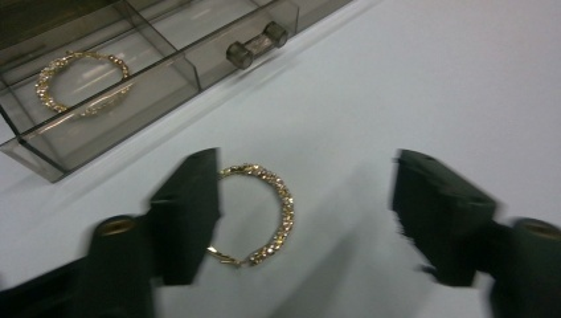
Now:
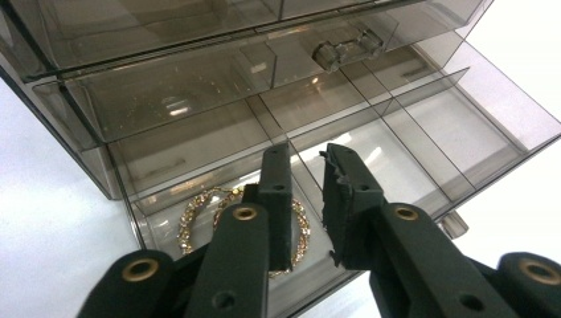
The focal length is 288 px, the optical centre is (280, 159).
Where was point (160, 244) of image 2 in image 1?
[27, 106]
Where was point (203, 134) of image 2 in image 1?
[62, 23]
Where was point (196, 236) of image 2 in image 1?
[59, 93]
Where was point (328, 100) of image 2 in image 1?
out of view
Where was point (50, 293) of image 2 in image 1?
out of view
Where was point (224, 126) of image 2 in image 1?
[82, 14]
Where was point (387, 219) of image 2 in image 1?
on the gripper
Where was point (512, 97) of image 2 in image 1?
out of view
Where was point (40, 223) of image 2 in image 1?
out of view
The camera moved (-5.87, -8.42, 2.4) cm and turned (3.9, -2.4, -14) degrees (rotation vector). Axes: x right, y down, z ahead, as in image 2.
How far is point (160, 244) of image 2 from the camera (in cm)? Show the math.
In image 1: (27, 106)
Lens distortion: small
Corrected for the turn = (27, 106) rotated by (-3.9, 2.4, 14) degrees = (68, 72)
Disparity in y = 72 − 244 = -172 px
Pixels from centre = 72 − 159 = -87 px
Depth = (focal length × move down − pixels from centre × move ahead) ÷ disparity = (288 × (-8.42) − (-87) × 2.4) ÷ (-172) = (-2424.96 − (-208.8)) ÷ (-172) = -2216.16 ÷ (-172) = 12.9 cm
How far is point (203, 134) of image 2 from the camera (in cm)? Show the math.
In image 1: (62, 23)
Lens distortion: small
Corrected for the turn = (62, 23) rotated by (-3.9, 2.4, 14) degrees = (121, 6)
Disparity in y = 6 − 134 = -128 px
Pixels from centre = 6 − 159 = -153 px
Depth = (focal length × move down − pixels from centre × move ahead) ÷ disparity = (288 × (-8.42) − (-153) × 2.4) ÷ (-128) = (-2424.96 − (-367.2)) ÷ (-128) = -2057.76 ÷ (-128) = 16.1 cm
